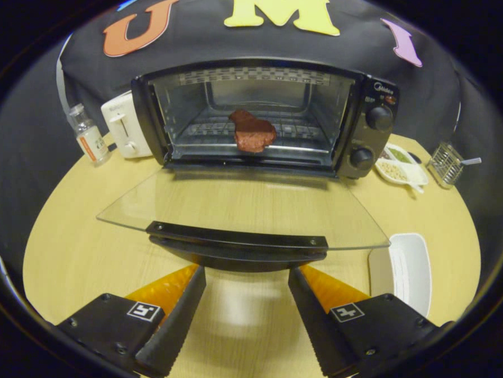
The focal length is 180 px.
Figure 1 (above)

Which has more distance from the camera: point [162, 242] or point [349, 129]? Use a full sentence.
Of point [349, 129] and point [162, 242], the one with the larger depth is point [349, 129].
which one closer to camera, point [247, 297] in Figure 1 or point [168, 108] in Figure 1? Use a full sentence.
Between point [247, 297] in Figure 1 and point [168, 108] in Figure 1, the lens is nearest to point [247, 297] in Figure 1.
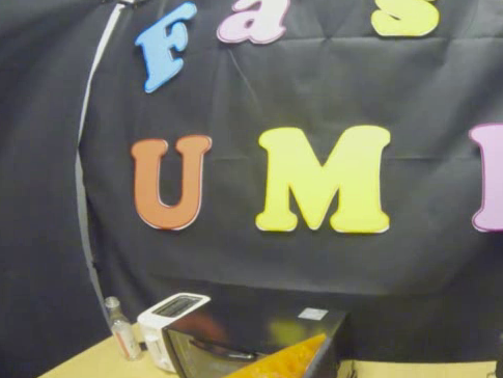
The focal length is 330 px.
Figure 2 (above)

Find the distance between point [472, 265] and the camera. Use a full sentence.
Along the camera's viewing axis, point [472, 265] is 630 mm out.
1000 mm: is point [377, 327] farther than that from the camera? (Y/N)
N.
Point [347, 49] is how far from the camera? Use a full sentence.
Point [347, 49] is at a depth of 800 mm.
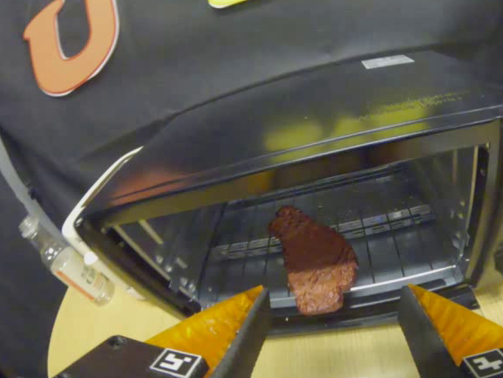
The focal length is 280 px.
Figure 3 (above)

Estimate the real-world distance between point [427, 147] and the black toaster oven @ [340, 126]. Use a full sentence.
The distance of point [427, 147] from the black toaster oven @ [340, 126] is about 47 mm.
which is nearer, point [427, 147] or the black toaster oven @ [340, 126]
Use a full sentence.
Point [427, 147] and the black toaster oven @ [340, 126] differ in depth, and the closer of them is point [427, 147].
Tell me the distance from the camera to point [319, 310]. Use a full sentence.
From the lens, point [319, 310] is about 180 mm away.
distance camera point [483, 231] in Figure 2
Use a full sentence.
The camera's distance to point [483, 231] in Figure 2 comes out to 617 mm.
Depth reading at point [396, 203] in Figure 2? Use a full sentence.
In camera coordinates, point [396, 203] in Figure 2 has a depth of 735 mm.
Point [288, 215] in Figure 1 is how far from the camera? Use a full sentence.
The camera's distance to point [288, 215] in Figure 1 comes out to 230 mm.
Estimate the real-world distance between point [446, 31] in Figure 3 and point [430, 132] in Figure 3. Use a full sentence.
From point [446, 31] in Figure 3 to point [430, 132] in Figure 3 it is 428 mm.
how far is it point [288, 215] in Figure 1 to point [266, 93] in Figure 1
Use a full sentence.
The estimated distance from point [266, 93] in Figure 1 to point [288, 215] in Figure 1 is 321 mm.
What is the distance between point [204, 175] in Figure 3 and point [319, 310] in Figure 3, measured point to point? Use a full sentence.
Measured point to point, point [204, 175] in Figure 3 and point [319, 310] in Figure 3 are 132 mm apart.
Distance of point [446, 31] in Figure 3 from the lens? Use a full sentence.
In camera coordinates, point [446, 31] in Figure 3 has a depth of 318 mm.
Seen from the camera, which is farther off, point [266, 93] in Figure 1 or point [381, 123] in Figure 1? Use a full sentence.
Of point [266, 93] in Figure 1 and point [381, 123] in Figure 1, the one sitting further away is point [266, 93] in Figure 1.
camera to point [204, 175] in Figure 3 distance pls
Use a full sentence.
The distance from the camera to point [204, 175] in Figure 3 is 146 mm.
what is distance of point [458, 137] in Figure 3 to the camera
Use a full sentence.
Looking through the camera, point [458, 137] in Figure 3 is about 97 mm away.
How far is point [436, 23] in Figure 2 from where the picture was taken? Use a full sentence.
The z-distance from the camera to point [436, 23] in Figure 2 is 688 mm.
